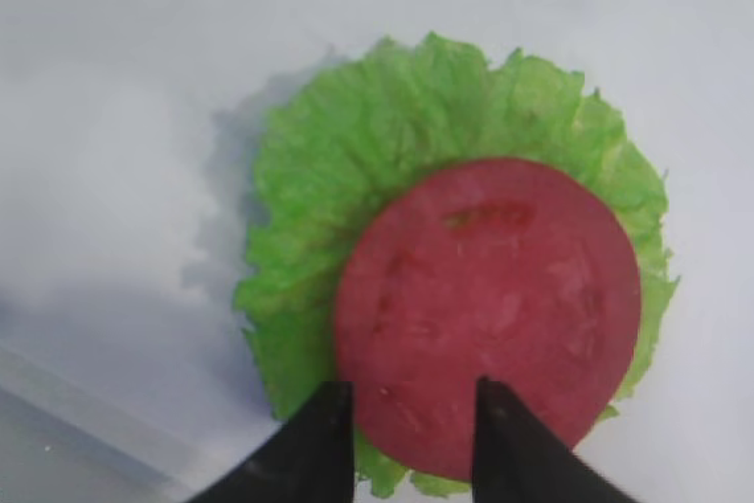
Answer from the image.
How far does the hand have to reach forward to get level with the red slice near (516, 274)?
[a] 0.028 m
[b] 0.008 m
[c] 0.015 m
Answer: [a] 0.028 m
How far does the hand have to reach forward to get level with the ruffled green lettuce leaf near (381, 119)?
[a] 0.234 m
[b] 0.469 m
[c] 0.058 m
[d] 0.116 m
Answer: [c] 0.058 m
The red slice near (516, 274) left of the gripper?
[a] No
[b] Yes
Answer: [a] No
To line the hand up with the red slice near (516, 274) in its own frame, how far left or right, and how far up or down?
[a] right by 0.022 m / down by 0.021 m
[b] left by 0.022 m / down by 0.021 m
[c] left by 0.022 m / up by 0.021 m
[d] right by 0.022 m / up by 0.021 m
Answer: [d] right by 0.022 m / up by 0.021 m
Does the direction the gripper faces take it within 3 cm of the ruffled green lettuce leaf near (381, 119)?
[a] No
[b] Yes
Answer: [a] No
